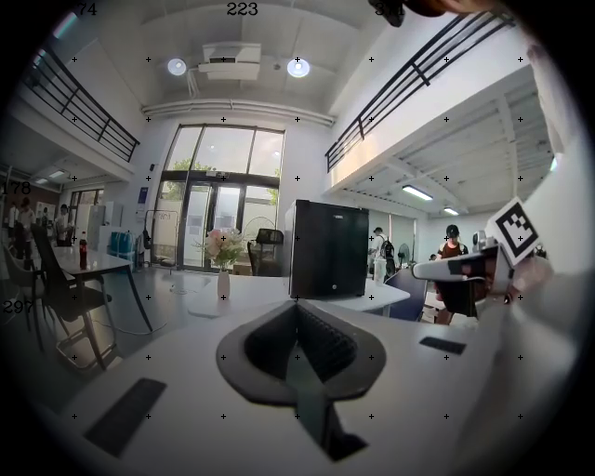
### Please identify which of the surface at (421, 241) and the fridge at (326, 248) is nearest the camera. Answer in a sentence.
Pretty sure it's the fridge at (326, 248).

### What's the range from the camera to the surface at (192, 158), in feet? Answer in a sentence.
It's about 10.5 ft away.

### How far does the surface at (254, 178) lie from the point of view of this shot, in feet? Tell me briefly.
Roughly 12.1 ft.

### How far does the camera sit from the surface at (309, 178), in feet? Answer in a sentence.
The surface at (309, 178) sits about 12.8 ft away.

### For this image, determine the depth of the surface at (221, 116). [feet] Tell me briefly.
10.5 ft from the camera.

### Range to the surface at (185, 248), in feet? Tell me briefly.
About 10.3 ft.

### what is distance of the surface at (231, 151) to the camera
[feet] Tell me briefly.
11.7 ft from the camera.

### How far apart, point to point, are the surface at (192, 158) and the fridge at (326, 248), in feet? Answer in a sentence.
I get 15.0 ft.

